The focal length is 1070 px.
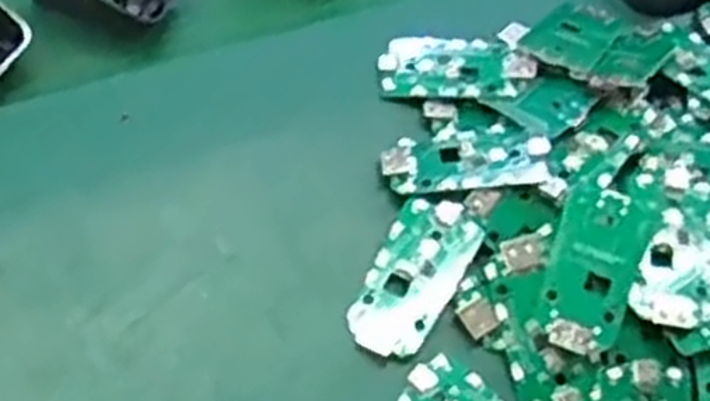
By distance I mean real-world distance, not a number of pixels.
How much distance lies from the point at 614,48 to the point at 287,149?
0.486 ft

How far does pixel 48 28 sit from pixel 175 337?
16.4cm

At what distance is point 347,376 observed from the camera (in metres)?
0.39

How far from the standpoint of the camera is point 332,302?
0.41 metres

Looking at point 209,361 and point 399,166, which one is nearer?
point 209,361

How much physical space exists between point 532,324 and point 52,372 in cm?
17.3

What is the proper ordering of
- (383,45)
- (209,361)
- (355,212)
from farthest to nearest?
(383,45), (355,212), (209,361)

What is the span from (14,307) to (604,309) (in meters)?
0.21

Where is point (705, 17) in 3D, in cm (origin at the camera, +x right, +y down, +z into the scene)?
(16.0, -8.5, 50.5)

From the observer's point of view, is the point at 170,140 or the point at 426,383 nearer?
the point at 426,383

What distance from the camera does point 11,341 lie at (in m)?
0.37

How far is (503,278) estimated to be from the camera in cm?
41.1

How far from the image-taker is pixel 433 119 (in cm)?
45.2

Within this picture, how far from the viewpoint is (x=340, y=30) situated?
48.1cm

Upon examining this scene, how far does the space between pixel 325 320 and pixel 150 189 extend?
8.7cm

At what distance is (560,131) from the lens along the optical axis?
17.13 inches

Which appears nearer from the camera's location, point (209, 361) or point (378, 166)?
point (209, 361)

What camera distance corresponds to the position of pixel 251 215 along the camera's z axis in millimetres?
423

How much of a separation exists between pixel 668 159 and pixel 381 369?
0.14 m

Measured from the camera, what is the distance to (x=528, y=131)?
1.429 ft

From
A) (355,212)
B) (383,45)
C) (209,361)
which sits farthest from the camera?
(383,45)

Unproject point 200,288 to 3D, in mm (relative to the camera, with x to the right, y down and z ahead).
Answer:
(-58, 33, 401)

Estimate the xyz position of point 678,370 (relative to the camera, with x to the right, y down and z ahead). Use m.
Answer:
(0.113, 0.059, 0.397)
